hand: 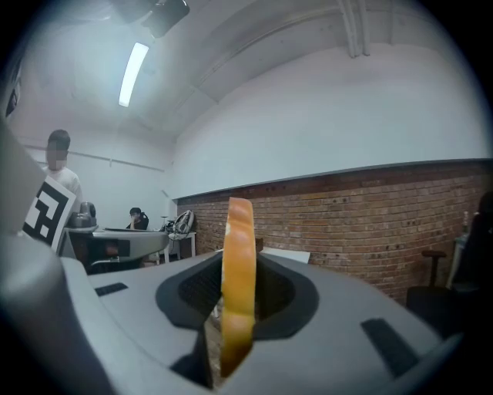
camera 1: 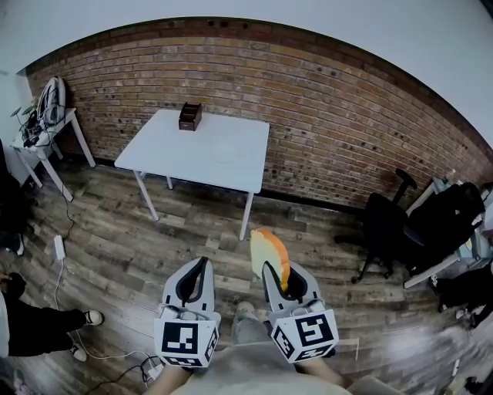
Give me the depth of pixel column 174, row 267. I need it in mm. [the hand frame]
68 millimeters or so.

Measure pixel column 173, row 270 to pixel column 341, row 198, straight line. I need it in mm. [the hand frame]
Around 1131 millimeters.

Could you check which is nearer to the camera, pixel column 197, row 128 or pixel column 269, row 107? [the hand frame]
Should be pixel column 269, row 107.

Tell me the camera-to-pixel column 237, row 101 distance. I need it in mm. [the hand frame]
Depth: 1350 millimeters.

